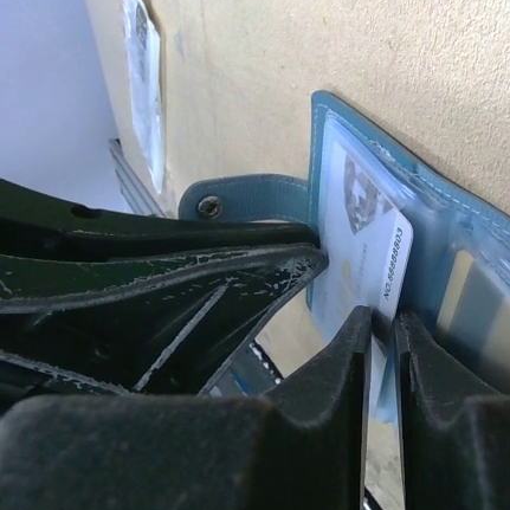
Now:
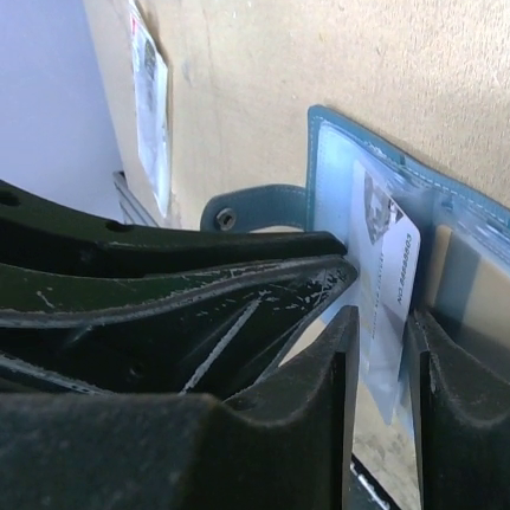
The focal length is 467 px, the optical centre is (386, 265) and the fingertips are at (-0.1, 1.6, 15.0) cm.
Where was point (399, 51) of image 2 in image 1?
[415, 47]
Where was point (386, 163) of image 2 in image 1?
[394, 169]
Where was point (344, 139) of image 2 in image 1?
[347, 134]
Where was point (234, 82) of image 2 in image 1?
[229, 60]
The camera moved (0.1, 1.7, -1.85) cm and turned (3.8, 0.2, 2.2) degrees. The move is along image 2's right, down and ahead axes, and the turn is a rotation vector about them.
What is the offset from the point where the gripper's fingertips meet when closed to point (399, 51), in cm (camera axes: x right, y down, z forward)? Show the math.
Same point in image 1: (415, 47)
Lens distortion: small
With the camera's turn undone = (415, 47) rotated by (-3.8, -0.2, -2.2) degrees = (405, 83)
Parallax in y = 83 - 51 = 32 px
Pixels from centre = 83 - 265 = -182 px
Depth = (focal length · move down - pixels from centre · move ahead) / parallax = (467 · 1.7 - (-182) · (-1.85)) / 32 = (793.9 - 336.7) / 32 = 457.2 / 32 = 14.3 cm
Right of the camera = (x - centre x) · depth / focal length = (399 - 386) · 14.3 / 467 = 0.4 cm
Down from the camera = (y - centre y) · depth / focal length = (51 - 265) · 14.3 / 467 = -6.6 cm
From the fingertips = (right, down, depth) - fingertips = (0.4, -6.6, 14.3) - (-0.1, 1.6, 15.0) = (0.5, -8.2, -0.7) cm
Between the fingers? no
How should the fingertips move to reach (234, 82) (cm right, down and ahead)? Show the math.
Same point in image 1: (229, 60)
Lens distortion: small
With the camera's turn undone = (229, 60) rotated by (-3.8, -0.2, -2.2) degrees = (224, 102)
Parallax in y = 102 - 82 = 20 px
Pixels from centre = 102 - 265 = -163 px
Depth = (focal length · move down - pixels from centre · move ahead) / parallax = (467 · 1.7 - (-163) · (-1.85)) / 20 = (793.9 - 301.55) / 20 = 492.35 / 20 = 24.6 cm
Right of the camera ≈ -8.1 cm
Down from the camera ≈ -9.8 cm
From the fingertips = (right, down, depth) - fingertips = (-8.1, -9.8, 24.6) - (-0.1, 1.6, 15.0) = (-8.0, -11.4, 9.6) cm
Between the fingers? no
